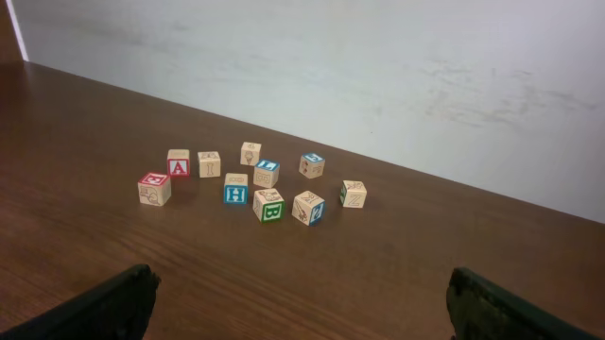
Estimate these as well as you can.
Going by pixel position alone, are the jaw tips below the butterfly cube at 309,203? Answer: yes
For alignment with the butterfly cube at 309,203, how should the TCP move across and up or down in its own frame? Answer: 1.1 cm to the right, 13.3 cm down
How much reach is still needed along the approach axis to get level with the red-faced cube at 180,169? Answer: roughly 34.1 cm
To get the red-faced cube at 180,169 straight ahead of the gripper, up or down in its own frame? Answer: down
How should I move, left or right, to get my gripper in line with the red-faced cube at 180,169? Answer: left
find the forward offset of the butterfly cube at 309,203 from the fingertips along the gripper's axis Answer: roughly 26.9 cm
